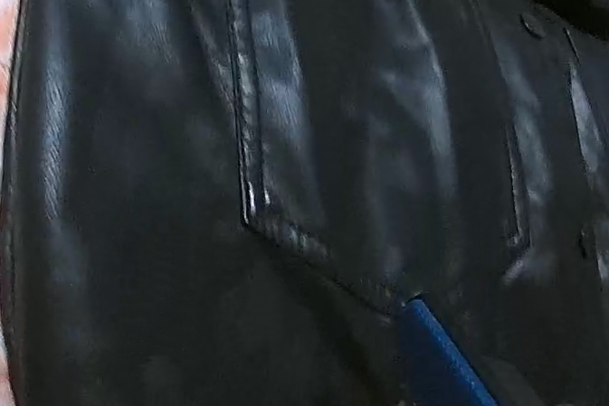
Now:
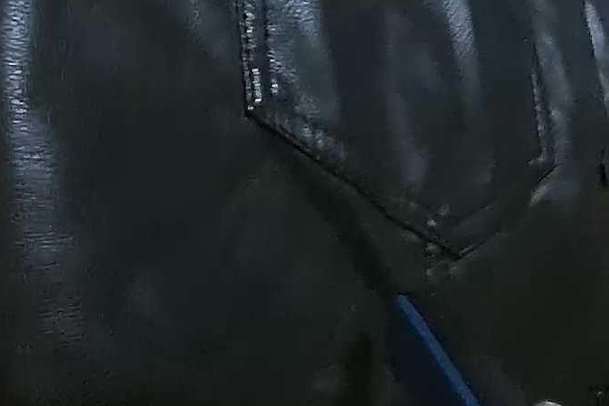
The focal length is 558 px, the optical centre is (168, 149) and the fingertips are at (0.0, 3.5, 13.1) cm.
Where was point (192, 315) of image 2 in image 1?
[195, 389]
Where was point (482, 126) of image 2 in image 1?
[456, 217]
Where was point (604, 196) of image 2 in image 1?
[583, 266]
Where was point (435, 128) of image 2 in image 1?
[411, 223]
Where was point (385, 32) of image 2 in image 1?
[367, 138]
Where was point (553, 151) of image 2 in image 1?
[529, 230]
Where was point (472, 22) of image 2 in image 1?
[450, 120]
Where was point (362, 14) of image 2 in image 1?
[346, 123]
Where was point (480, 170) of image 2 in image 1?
[451, 259]
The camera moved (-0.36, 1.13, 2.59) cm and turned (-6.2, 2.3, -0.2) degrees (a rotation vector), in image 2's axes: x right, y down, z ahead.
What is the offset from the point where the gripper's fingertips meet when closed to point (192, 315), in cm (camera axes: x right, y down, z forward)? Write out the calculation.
Match in image 1: (195, 389)
Lens distortion: noticeable, but triangulation still works here
Without the rotation = (195, 389) rotated by (6.2, -2.3, 0.2) degrees = (171, 320)
Parallax in x = 171 - 192 = -21 px
Pixels from centre = 171 - 168 = 3 px
Depth = (focal length × move right - pixels from centre × move ahead) / parallax = (558 × (-0.36) - 3 × 2.59) / (-21) = (-200.88 - 7.77) / (-21) = -208.65 / (-21) = 9.9 cm
Right of the camera = (x - centre x) × depth / focal length = (192 - 168) × 9.9 / 558 = 0.4 cm
Down from the camera = (y - centre y) × depth / focal length = (315 - 149) × 9.9 / 558 = 2.9 cm
From the fingertips = (right, down, depth) - fingertips = (0.4, 2.9, 9.9) - (0.0, 3.5, 13.1) = (0.4, -0.6, -3.2) cm
If I closed now, would that point be between the fingertips? maybe
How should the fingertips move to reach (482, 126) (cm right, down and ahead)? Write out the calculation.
Match in image 1: (456, 217)
Lens distortion: too large to triangulate
Estimated depth ≈ 14.9 cm
Right of the camera ≈ 9.5 cm
Down from the camera ≈ -0.7 cm
From the fingertips = (right, down, depth) - fingertips = (9.5, -0.7, 14.9) - (0.0, 3.5, 13.1) = (9.5, -4.2, 1.8) cm
If I closed now, would that point be between the fingertips? no
